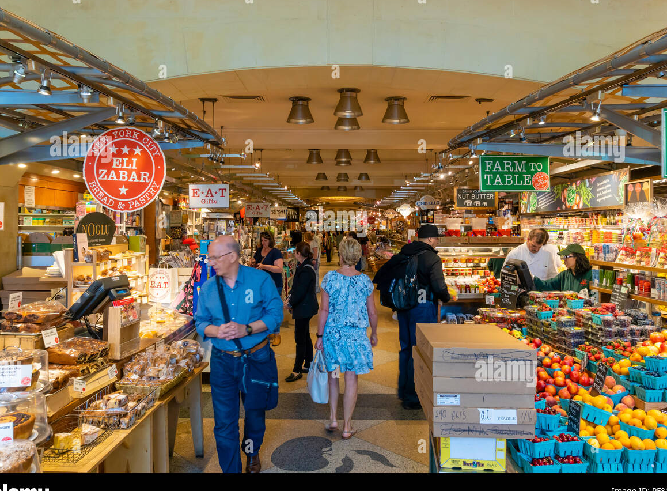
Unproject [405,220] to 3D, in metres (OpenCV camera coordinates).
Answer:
(3.99, -1.39, 27.02)

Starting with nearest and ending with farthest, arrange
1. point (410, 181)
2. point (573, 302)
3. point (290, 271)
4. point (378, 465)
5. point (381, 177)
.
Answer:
1. point (378, 465)
2. point (573, 302)
3. point (290, 271)
4. point (410, 181)
5. point (381, 177)

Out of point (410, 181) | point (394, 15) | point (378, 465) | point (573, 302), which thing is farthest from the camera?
point (410, 181)

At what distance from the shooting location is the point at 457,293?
7.25 metres

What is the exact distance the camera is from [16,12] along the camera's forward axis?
5651 mm

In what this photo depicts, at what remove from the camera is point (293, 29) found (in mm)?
5591

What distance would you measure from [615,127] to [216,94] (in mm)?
5036

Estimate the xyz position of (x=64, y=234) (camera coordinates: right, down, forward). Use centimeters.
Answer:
(-560, -22, 1015)

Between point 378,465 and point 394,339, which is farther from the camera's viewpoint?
point 394,339

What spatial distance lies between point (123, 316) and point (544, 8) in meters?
5.55

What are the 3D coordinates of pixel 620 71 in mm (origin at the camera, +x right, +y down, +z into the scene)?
(2207, -1339, 3727)

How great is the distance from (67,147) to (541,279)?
6120 millimetres

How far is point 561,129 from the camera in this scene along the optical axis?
29.6ft

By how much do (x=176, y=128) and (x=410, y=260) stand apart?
10.7 feet

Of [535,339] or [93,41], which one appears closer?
[535,339]

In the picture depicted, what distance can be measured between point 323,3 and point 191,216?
15.0 metres

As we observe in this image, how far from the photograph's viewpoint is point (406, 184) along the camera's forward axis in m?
15.4

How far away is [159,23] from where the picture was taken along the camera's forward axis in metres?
5.67

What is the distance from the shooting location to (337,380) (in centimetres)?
439

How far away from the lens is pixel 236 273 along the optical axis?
335 centimetres

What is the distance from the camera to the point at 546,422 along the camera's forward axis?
2.56m

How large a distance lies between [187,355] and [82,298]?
35.3 inches

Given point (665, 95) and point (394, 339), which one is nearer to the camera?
point (665, 95)
